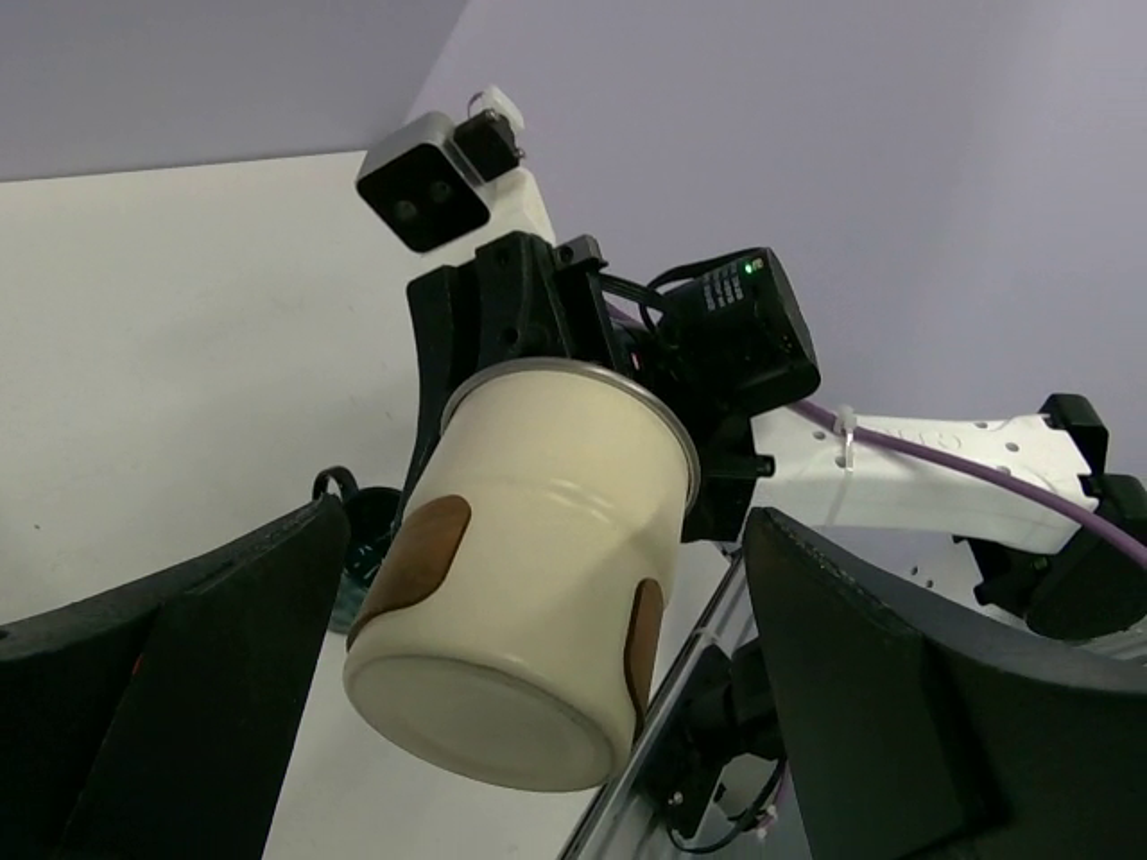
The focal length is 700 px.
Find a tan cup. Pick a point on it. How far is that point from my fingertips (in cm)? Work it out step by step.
Where the fingertips would meet: at (542, 518), depth ≈ 14.9 cm
Tan cup: at (499, 654), depth ≈ 12.9 cm
Ahead = object depth − fingertip depth = 12.9 − 14.9 = -2.0 cm
Right of the fingertips ≈ -0.7 cm
Down from the fingertips ≈ 2.3 cm
Total distance = √(ahead² + right² + down²) = √((-2.0)² + (-0.7)² + 2.3²) = 3.1 cm
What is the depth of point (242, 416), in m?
0.58
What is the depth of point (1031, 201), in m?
0.62
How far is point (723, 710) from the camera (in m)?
0.63
